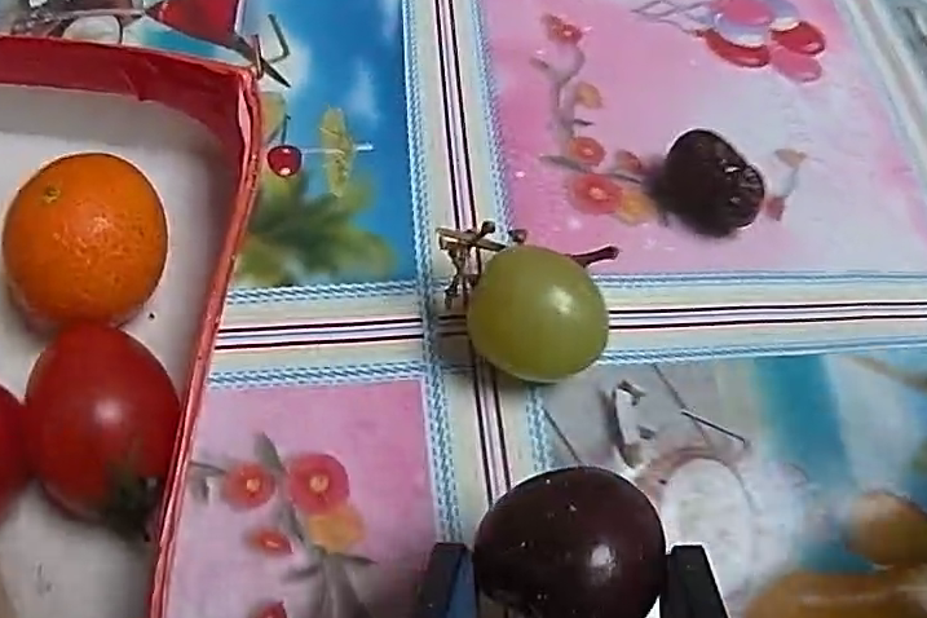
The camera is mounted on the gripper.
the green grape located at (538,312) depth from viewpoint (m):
0.15
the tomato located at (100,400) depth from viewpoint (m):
0.11
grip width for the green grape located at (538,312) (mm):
27
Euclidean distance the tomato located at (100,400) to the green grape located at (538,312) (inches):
3
